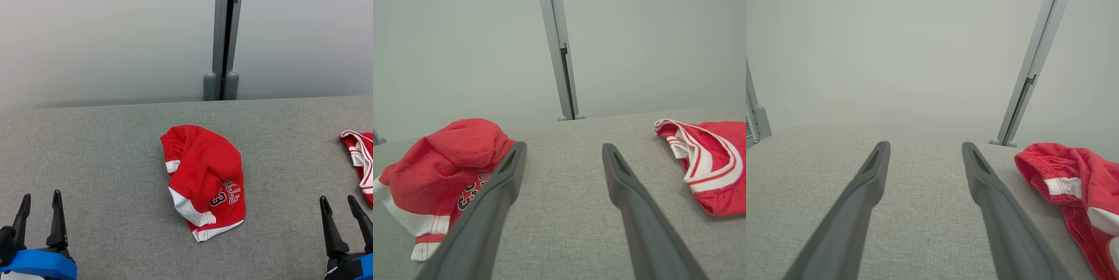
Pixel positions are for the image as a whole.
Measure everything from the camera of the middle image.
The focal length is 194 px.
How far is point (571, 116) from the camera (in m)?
0.764
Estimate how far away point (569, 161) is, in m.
0.305
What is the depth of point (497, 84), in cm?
72.4
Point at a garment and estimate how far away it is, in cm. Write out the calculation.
Location: (449, 163)
Endpoints: (399, 222), (477, 118)
Size in pixels = √((477 − 399)² + (222 − 118)²) = 130 px
Physical size ≈ 16.3 cm
Depth = focal length × physical size / size in pixels = 194 × 16.3 / 130 = 24.3 cm
